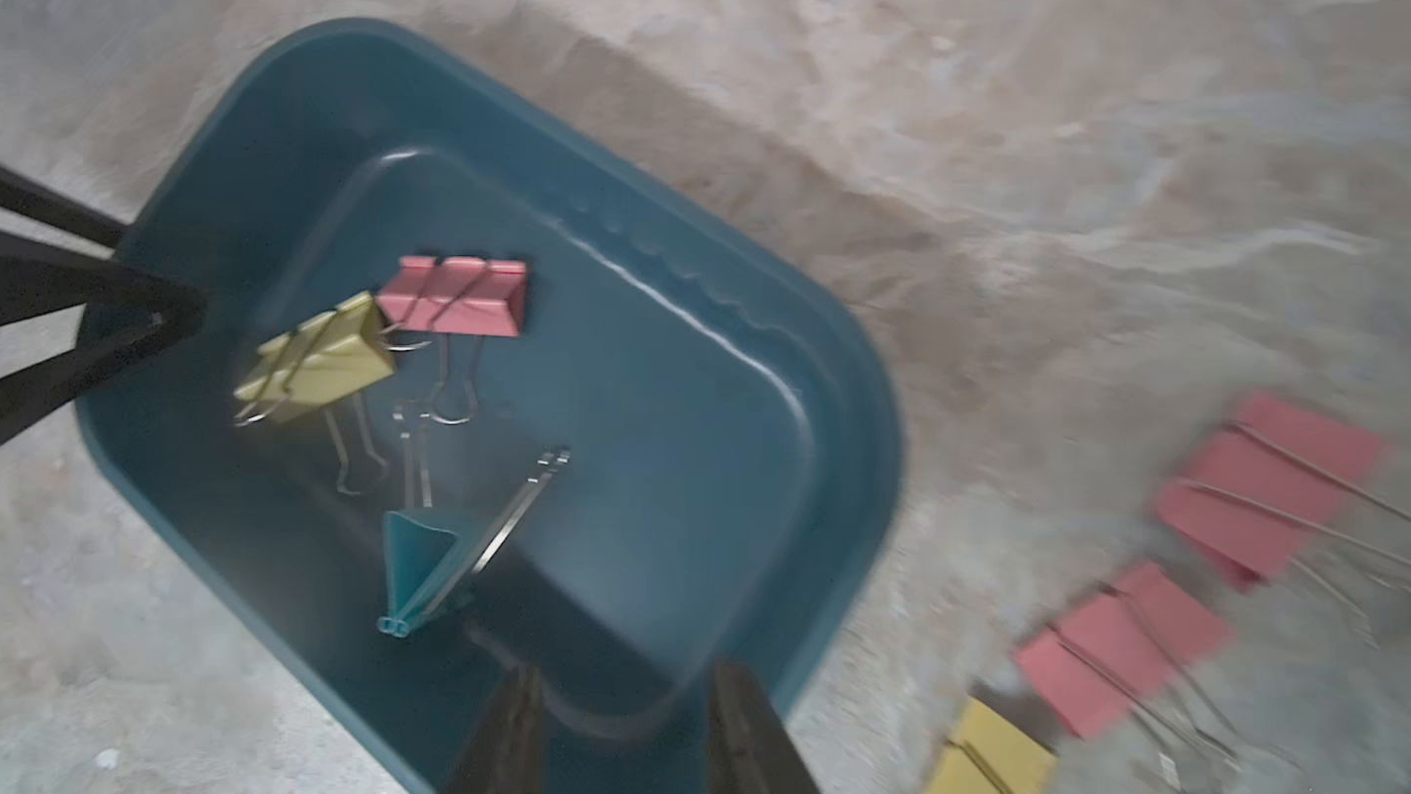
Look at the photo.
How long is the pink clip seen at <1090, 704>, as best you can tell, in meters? 0.050m
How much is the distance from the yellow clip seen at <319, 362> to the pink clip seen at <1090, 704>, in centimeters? 26.7cm
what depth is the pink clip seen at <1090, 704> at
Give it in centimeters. 19.1cm
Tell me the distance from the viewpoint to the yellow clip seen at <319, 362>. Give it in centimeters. 24.5cm
